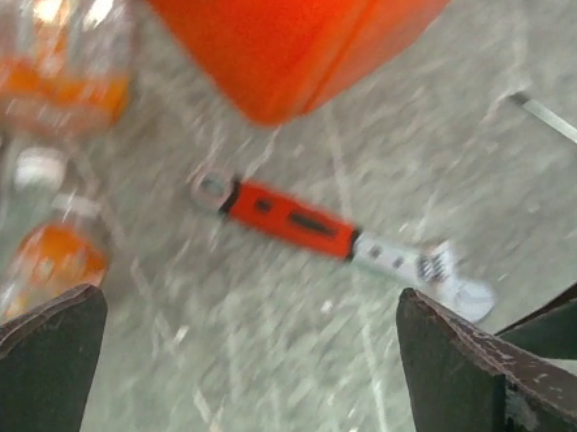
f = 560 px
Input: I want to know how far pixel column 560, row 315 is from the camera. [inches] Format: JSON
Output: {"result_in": 13.2}
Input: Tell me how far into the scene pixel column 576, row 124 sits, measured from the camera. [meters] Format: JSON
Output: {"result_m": 0.565}
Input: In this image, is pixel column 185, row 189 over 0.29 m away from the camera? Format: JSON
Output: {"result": true}
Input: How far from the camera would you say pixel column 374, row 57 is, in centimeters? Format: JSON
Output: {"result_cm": 47.6}
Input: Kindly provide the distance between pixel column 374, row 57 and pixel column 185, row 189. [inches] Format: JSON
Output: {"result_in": 7.6}
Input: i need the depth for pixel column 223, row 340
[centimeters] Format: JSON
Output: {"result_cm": 40.0}
